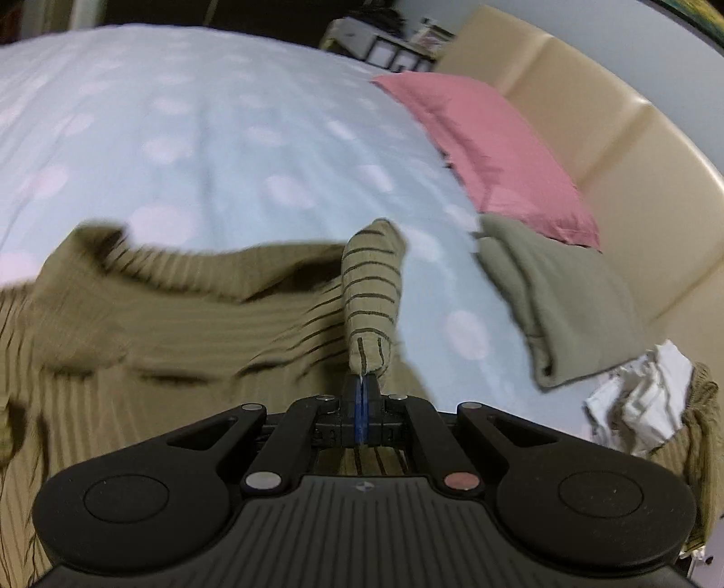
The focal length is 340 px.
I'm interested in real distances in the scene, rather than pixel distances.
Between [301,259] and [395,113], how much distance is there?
682mm

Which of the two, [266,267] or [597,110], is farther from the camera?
[597,110]

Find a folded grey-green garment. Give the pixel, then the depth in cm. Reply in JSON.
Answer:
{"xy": [557, 294], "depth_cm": 43.4}

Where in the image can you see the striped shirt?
(371, 294)

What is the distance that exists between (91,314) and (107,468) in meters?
0.18

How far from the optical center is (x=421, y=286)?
404 mm

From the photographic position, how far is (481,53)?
963mm

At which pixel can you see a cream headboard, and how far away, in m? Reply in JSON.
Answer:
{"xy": [634, 149], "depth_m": 0.662}

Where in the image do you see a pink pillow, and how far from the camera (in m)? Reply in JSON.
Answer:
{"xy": [489, 149], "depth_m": 0.685}

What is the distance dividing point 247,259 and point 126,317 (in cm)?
10.9

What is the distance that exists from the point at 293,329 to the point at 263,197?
0.598 feet

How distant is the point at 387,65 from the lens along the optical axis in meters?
1.18

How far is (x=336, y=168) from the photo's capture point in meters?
0.48

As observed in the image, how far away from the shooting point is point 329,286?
29.5cm

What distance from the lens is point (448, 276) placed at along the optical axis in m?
0.44

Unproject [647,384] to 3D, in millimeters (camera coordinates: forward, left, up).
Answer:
(343, -389, -118)

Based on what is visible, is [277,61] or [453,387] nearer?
[453,387]

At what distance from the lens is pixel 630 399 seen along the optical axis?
1.137 ft

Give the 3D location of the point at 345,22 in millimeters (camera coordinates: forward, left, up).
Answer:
(1166, 109, 1277)

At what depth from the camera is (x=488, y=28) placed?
0.91m

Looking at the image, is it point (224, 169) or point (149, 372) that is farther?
point (224, 169)
